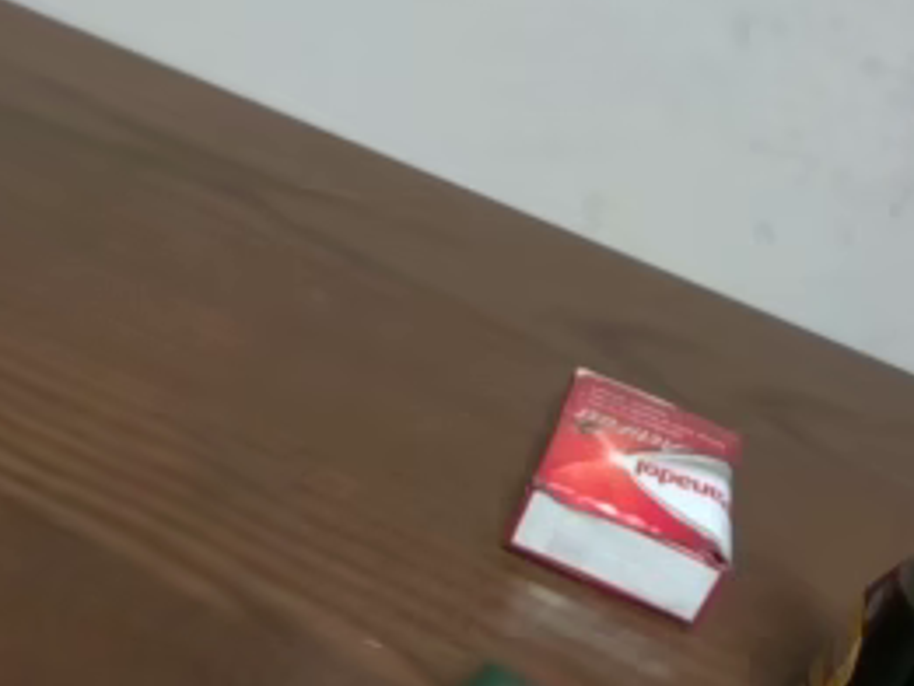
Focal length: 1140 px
How wide does the hand have to open to take the red box?
About 6.5 cm
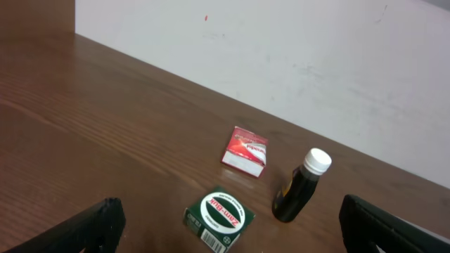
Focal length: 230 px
How wide does the hand have to open to take the dark bottle?
About 3.2 cm
